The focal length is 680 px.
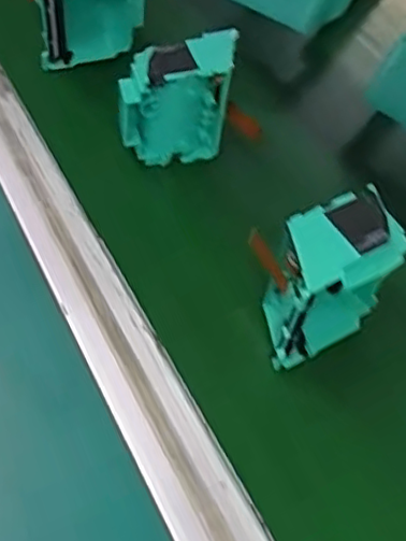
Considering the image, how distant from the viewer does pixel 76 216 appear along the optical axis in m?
0.407

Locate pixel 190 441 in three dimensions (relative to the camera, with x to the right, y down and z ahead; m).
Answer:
(-0.007, 0.082, 0.342)

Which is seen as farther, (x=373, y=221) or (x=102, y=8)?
(x=102, y=8)

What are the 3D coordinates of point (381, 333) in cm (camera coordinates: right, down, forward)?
(10.7, 3.7, 42.9)

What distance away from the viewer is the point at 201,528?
0.318 m

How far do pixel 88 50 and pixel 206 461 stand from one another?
318mm

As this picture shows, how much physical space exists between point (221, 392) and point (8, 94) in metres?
0.254

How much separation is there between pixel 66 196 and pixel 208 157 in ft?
0.332

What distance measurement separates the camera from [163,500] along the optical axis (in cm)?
32.5

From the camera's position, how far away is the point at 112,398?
0.352 m

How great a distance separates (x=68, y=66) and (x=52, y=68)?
0.051 ft

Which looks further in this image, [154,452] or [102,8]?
[102,8]

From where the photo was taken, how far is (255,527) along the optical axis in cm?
32.4

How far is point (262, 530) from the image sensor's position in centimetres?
32.3

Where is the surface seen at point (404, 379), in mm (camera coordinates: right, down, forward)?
(121, 64, 437)

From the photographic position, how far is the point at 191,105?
0.416m

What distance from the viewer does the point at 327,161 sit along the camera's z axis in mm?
469

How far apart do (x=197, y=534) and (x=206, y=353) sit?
0.370 feet

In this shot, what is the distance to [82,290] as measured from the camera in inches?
15.01

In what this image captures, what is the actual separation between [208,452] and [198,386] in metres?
0.074
